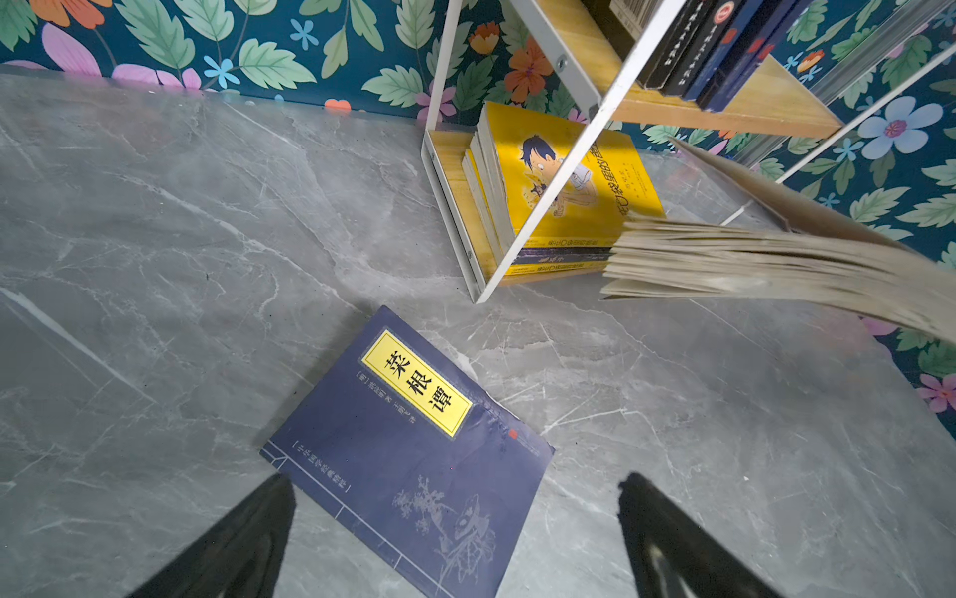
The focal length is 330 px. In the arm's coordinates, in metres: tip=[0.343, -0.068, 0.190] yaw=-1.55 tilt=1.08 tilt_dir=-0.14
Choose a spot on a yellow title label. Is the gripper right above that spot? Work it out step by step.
Yellow title label: pixel (418, 384)
Spot straight below the gripper: (386, 524)
Offset right in the picture ≈ 0.014 m
Offset up in the picture ≈ 0.090 m
Picture right, in the arm's axes = (cos(yaw), sin(yaw)) = (cos(-1.55), sin(-1.55)) = (0.021, -1.000)
Picture up, in the arm's axes = (-sin(yaw), cos(yaw)) = (1.000, 0.021)
Move = offset right · picture right + offset up · picture up = 0.014 · (0.021, -1.000) + 0.090 · (1.000, 0.021) = (0.090, -0.012) m
New position = tip + move = (0.343, -0.068) + (0.090, -0.012) = (0.433, -0.080) m
Length of the move = √(0.090² + (-0.012)²) = 0.091 m
Lined up (within 0.02 m)? 0.091 ≥ 0.02, so no
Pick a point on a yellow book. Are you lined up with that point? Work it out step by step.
Yellow book: pixel (606, 172)
Spot straight below the gripper: (386, 524)
Offset right in the picture ≈ 0.201 m
Offset up in the picture ≈ 0.312 m
Picture right, in the arm's axes = (cos(yaw), sin(yaw)) = (cos(-1.55), sin(-1.55)) = (0.021, -1.000)
Picture up, in the arm's axes = (-sin(yaw), cos(yaw)) = (1.000, 0.021)
Move = offset right · picture right + offset up · picture up = 0.201 · (0.021, -1.000) + 0.312 · (1.000, 0.021) = (0.316, -0.194) m
New position = tip + move = (0.343, -0.068) + (0.316, -0.194) = (0.659, -0.262) m
Length of the move = √(0.316² + (-0.194)²) = 0.371 m
Lined up (within 0.02 m)? 0.371 ≥ 0.02, so no
